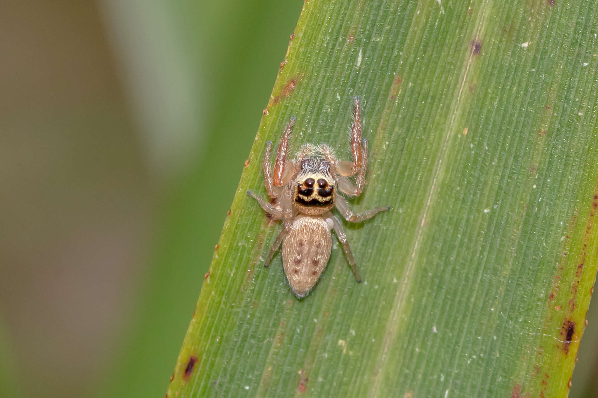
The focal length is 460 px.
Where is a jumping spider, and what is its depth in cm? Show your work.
Pixel: (313, 203)
Edge pixels: (295, 294), (356, 97)
Apparent size = sqrt((356 - 295)^2 + (294 - 97)^2) = 206 px
Real size ≈ 1.0 cm
Depth = focal length * real size / apparent size = 460 * 1.0 / 206 = 2.2 cm
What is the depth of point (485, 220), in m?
0.020
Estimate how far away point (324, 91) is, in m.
0.021
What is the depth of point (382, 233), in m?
0.021
